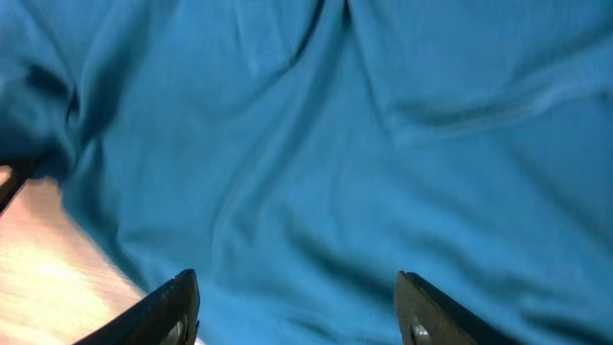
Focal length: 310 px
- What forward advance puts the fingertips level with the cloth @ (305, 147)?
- approximately 17.8 cm
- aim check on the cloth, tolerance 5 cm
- yes
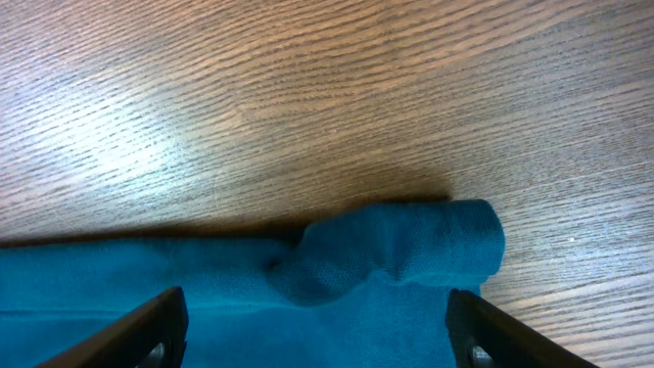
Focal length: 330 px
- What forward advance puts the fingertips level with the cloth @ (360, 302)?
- approximately 5.1 cm
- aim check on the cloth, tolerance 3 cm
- no
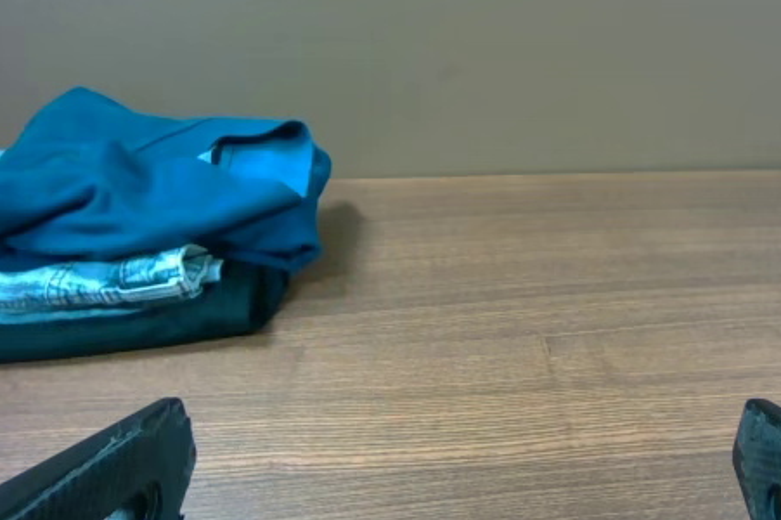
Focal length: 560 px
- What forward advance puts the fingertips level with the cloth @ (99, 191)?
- approximately 26.6 cm
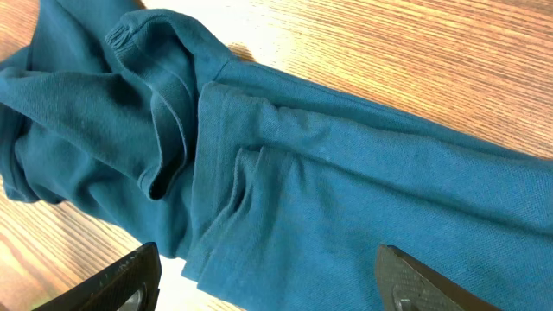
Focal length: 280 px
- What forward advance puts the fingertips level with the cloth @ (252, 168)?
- approximately 9.8 cm
